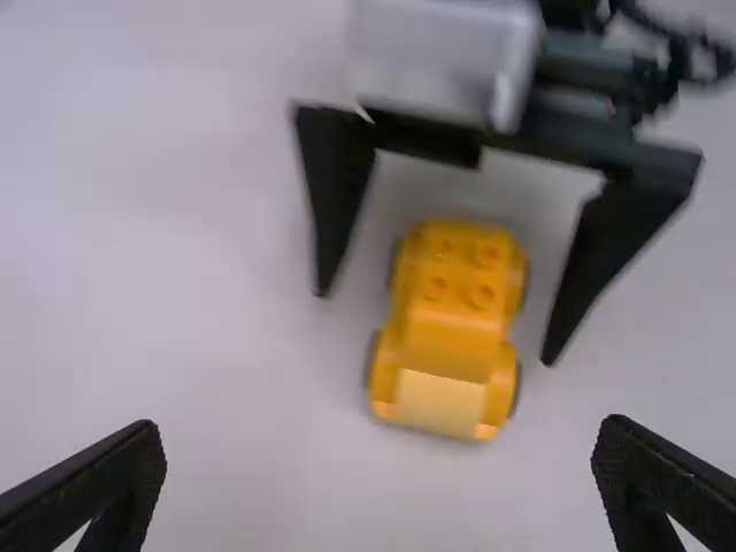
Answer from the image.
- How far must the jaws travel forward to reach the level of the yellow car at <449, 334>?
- That'd be 0.064 m.
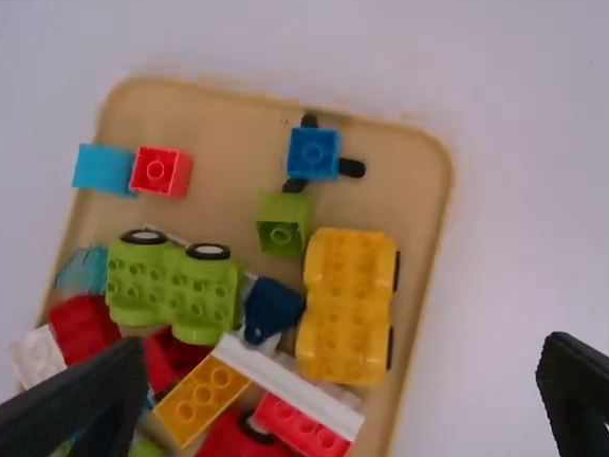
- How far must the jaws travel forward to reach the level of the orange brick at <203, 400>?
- That'd be 0.112 m.
